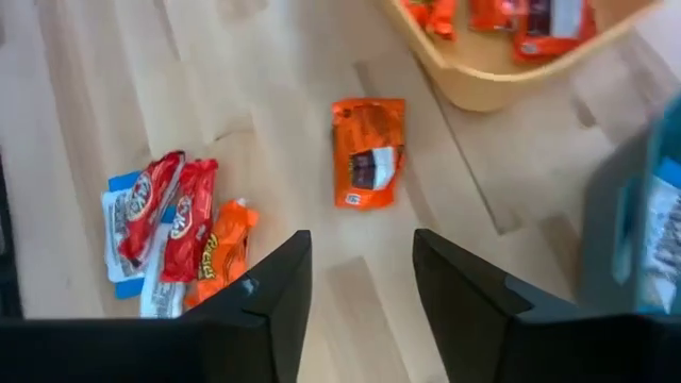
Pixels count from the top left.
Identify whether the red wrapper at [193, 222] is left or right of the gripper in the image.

It's left for the red wrapper at [193, 222].

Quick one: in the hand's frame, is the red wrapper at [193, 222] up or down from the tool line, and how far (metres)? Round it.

It's 0.05 m down.

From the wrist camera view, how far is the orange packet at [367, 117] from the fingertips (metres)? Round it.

I'd put it at 0.15 m.

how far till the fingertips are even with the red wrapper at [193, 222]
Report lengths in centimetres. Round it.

12 cm.

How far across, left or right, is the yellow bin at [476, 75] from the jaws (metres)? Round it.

Just about 0.05 m right.

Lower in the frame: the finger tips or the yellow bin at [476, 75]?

The finger tips are lower in the frame.

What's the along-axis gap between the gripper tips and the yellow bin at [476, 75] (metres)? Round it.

Roughly 0.08 m ahead of the tips.

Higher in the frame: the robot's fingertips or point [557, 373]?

In the frame, the robot's fingertips appear higher than point [557, 373].

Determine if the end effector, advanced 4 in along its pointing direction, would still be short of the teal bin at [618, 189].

Nope

